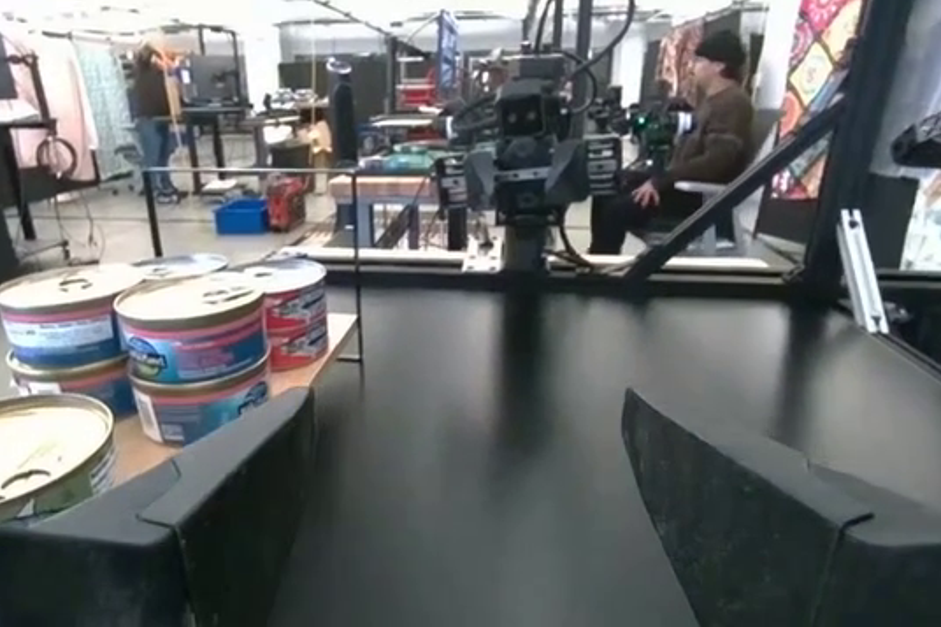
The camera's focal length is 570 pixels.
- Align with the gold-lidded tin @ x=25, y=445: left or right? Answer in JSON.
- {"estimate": "left"}
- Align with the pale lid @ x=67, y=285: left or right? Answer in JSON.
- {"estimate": "left"}
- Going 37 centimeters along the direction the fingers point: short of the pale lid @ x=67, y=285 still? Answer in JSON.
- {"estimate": false}
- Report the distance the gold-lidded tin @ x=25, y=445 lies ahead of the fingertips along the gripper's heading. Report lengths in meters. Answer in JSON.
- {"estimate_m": 0.105}
